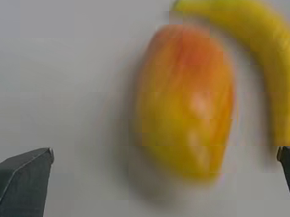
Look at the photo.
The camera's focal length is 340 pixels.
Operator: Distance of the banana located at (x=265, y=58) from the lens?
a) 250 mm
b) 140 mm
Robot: a
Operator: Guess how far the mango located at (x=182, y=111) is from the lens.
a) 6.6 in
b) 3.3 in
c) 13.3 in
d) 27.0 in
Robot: a
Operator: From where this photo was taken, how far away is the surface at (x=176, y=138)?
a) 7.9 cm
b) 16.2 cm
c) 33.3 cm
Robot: b
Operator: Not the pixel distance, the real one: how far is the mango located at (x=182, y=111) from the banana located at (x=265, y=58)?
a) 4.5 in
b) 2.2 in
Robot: a
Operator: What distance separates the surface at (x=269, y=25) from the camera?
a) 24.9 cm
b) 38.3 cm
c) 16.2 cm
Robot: a
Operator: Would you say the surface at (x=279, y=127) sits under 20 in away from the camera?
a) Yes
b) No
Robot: a
